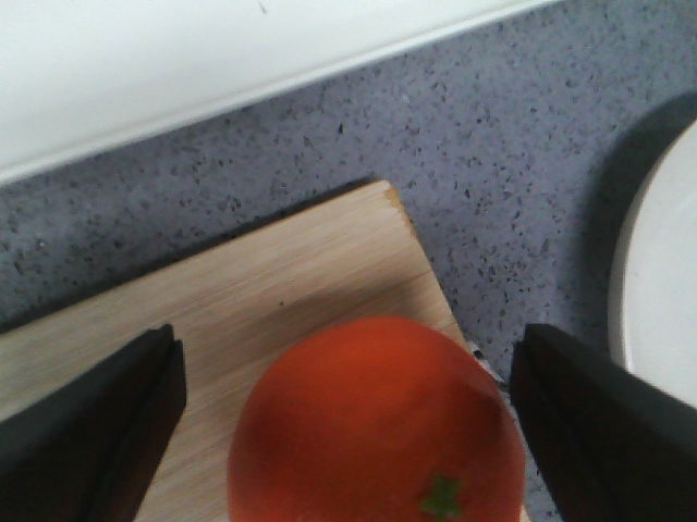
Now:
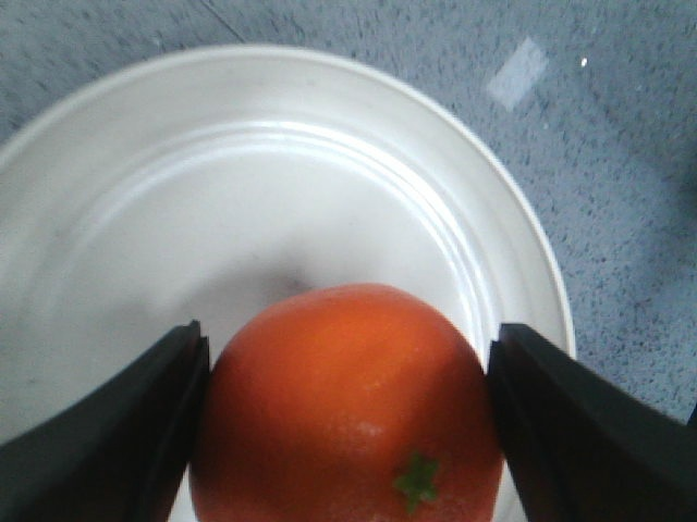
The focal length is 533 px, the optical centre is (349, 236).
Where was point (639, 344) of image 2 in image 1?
out of view
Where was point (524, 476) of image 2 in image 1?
on the gripper
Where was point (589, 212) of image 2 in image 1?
out of view
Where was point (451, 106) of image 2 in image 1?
out of view
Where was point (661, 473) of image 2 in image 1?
on the gripper
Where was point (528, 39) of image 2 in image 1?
out of view
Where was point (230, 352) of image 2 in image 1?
on the gripper
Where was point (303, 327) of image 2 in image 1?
moved
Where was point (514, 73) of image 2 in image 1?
out of view
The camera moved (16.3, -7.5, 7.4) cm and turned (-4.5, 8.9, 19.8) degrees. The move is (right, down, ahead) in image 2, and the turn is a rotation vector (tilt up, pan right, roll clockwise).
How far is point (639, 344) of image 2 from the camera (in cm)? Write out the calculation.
Same point in image 1: out of view, so can't triangulate
Depth by eye ≈ 23.7 cm
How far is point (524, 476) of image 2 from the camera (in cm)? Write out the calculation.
Same point in image 1: it moves with the camera, so can't triangulate
Depth by eye ≈ 9.8 cm
